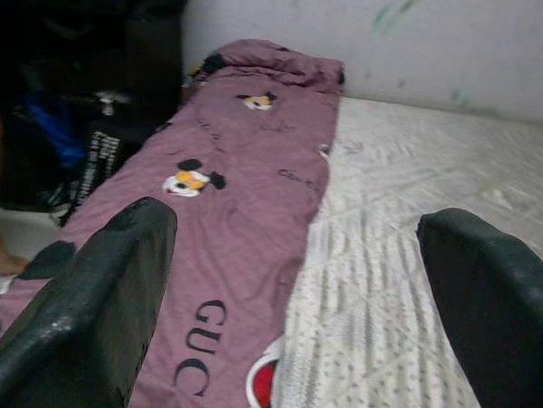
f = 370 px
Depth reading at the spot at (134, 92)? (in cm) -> 104.1
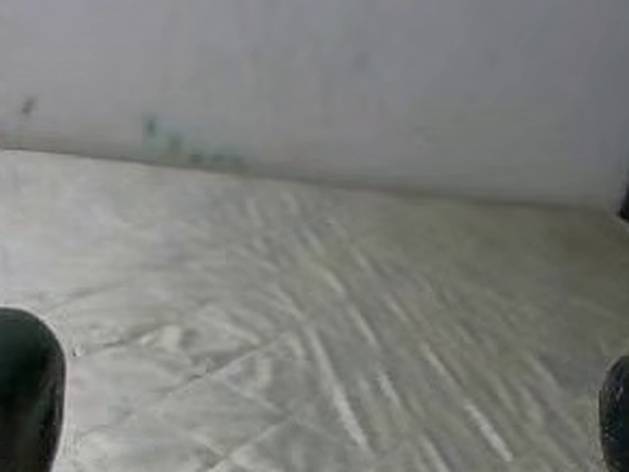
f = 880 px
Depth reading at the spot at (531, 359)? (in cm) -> 97.4
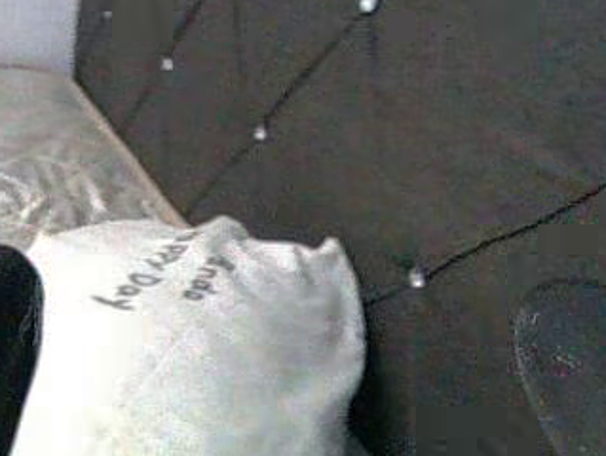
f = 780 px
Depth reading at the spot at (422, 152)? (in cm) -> 58.5
